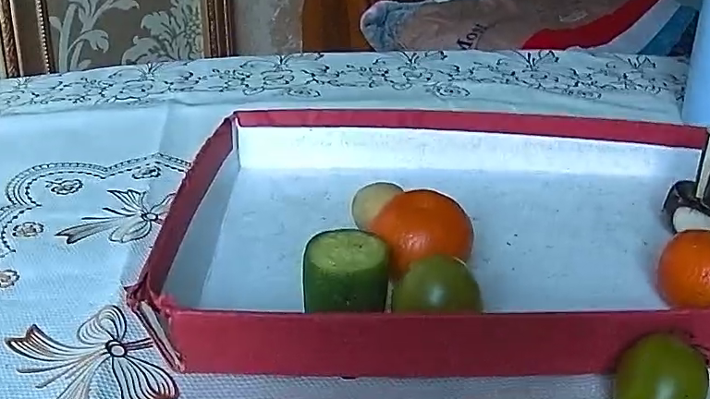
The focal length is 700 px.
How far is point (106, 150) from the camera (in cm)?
44.8
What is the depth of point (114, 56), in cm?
97.0
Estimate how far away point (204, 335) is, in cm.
22.9
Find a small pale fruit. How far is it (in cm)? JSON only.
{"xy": [376, 205], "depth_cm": 30.7}
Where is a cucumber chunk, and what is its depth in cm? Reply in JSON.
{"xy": [347, 272], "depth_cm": 25.2}
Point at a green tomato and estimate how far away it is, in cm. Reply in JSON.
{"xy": [661, 382], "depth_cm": 19.6}
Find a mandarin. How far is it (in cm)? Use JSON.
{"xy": [422, 235], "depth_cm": 27.1}
